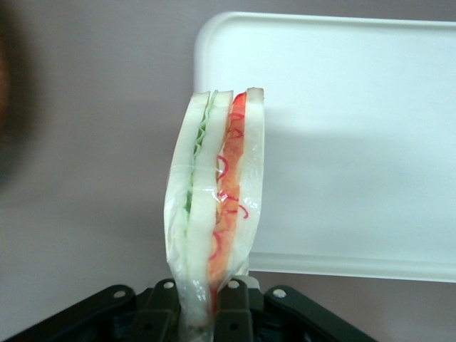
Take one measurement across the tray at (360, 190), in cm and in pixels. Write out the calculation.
Real size ~ 27.0 cm
Edges: (320, 273), (332, 17)
Size in the image = sqrt((332 - 320)**2 + (273 - 17)**2) = 256 px
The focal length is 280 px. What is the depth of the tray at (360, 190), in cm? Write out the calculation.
Depth = focal length * real size / size in the image = 280 * 27.0 / 256 = 29.5 cm
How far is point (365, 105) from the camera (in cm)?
26.6
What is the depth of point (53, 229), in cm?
32.8
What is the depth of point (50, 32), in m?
0.255
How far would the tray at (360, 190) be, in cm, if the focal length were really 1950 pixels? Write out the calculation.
Depth = focal length * real size / size in the image = 1950 * 27.0 / 256 = 205.7 cm
